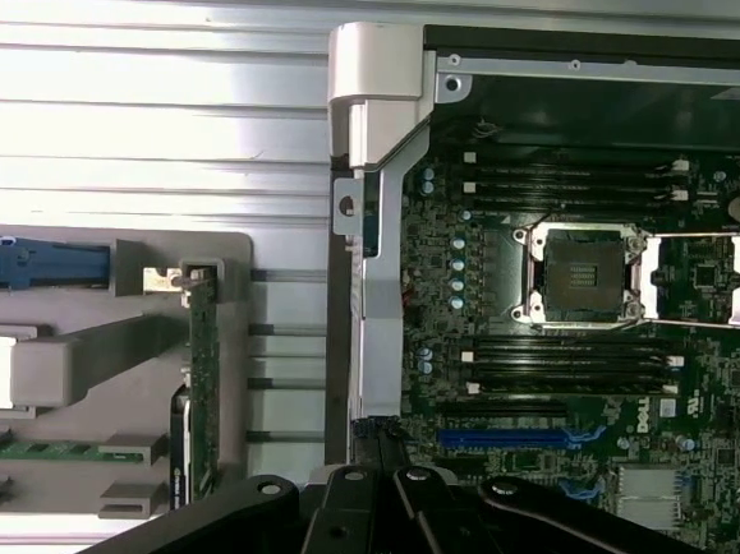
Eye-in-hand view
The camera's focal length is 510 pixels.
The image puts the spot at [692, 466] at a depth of 37.0 centimetres.
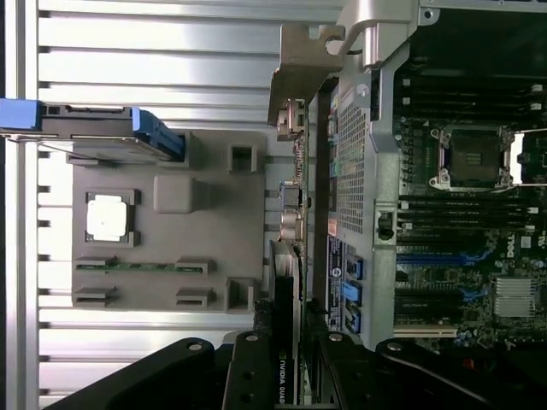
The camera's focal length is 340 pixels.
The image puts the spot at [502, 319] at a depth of 38.8 centimetres.
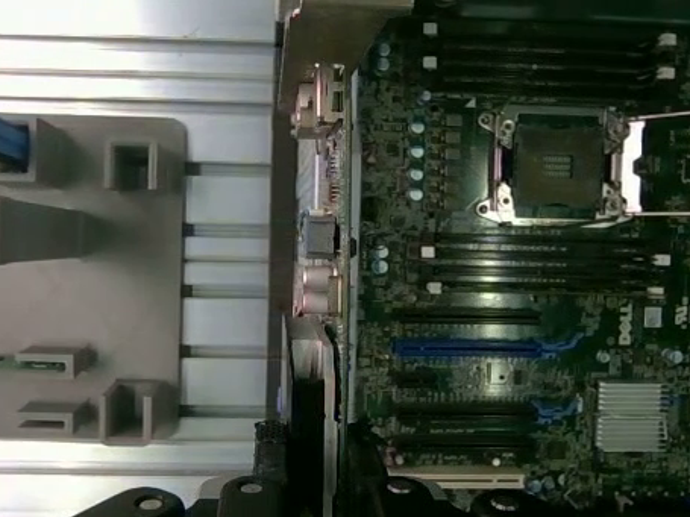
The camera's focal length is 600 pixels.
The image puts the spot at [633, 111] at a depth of 39.5 centimetres.
